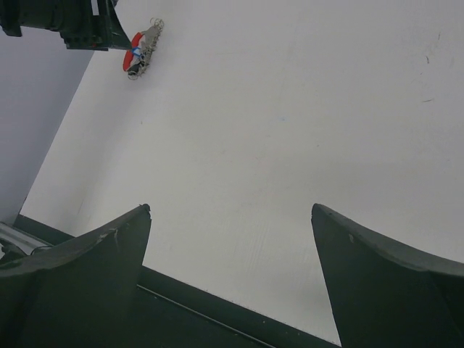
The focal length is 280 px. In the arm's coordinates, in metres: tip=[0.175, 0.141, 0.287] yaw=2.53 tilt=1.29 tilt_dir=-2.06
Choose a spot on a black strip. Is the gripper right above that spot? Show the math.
Black strip: pixel (268, 330)
Going straight down, the gripper lands at: (312, 259)
Gap right in the image ≈ -0.068 m
Gap up in the image ≈ -0.090 m
Image right, in the arm's axes = (cos(yaw), sin(yaw)) = (cos(2.53), sin(2.53)) = (-0.819, 0.574)
Image up, in the arm's axes = (-sin(yaw), cos(yaw)) = (-0.574, -0.819)
Move = gap right × image right + gap up × image up = -0.068 × (-0.819, 0.574) + (-0.090) × (-0.574, -0.819) = (0.107, 0.035) m
Goal = tip + move = (0.175, 0.141) + (0.107, 0.035) = (0.282, 0.176) m
Length of the move = √(0.107² + 0.035²) = 0.113 m
Lined up (within 0.02 m)? 0.113 ≥ 0.02, so no
